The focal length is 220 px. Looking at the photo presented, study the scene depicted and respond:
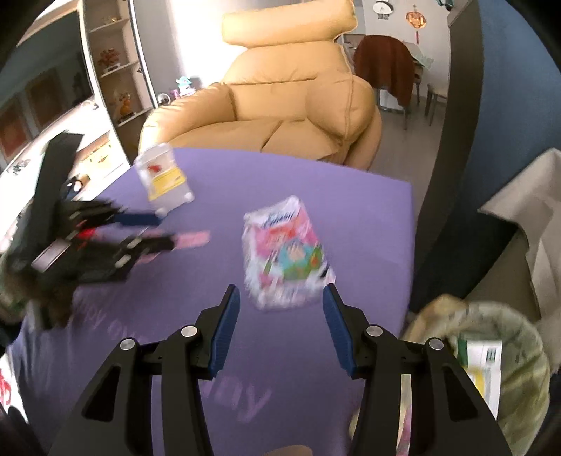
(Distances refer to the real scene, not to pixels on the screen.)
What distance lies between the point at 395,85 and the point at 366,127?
5.019 ft

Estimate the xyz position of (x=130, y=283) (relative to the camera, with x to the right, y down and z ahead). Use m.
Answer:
(-0.160, 0.050, 0.187)

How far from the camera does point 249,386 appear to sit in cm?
12.3

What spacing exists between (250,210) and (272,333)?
0.14 m

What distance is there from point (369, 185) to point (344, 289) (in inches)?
5.88

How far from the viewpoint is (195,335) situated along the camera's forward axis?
70 millimetres

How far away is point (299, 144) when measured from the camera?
0.41m

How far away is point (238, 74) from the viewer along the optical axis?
0.75 meters

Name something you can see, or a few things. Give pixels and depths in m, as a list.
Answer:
- tabletop [351, 218]: 0.219 m

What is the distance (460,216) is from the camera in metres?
0.32

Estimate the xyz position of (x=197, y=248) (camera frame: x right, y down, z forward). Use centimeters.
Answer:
(-8.5, 1.3, 21.0)

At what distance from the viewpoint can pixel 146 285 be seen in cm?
18.4

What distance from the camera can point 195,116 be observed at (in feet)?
2.03

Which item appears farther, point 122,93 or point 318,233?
point 122,93

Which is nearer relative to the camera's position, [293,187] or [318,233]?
[318,233]

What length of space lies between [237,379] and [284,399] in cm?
3.5

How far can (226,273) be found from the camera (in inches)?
7.39

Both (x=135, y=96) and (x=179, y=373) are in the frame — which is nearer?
(x=179, y=373)
